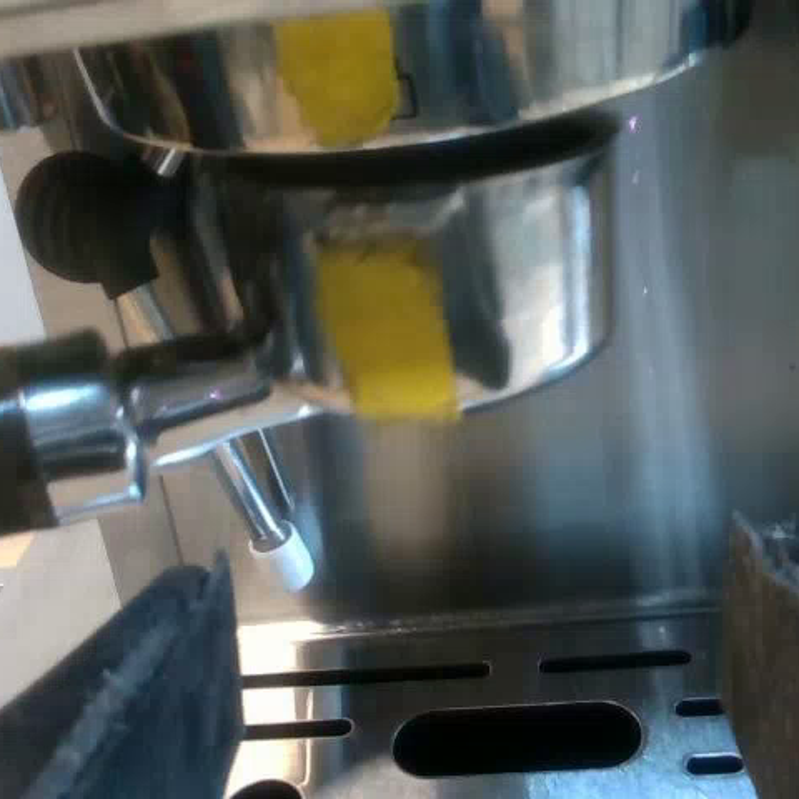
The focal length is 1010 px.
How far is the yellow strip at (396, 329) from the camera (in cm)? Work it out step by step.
True size ~ 1.8 cm
Edges: (326, 343), (444, 321)
Size in pixels = sqrt((444 - 326)**2 + (343 - 321)**2) = 120 px
Distance from the camera = focal length * true size / size in pixels = 1010 * 1.8 / 120 = 15.2 cm
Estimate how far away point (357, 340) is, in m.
0.142
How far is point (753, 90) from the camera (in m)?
0.213
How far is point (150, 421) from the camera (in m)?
0.148
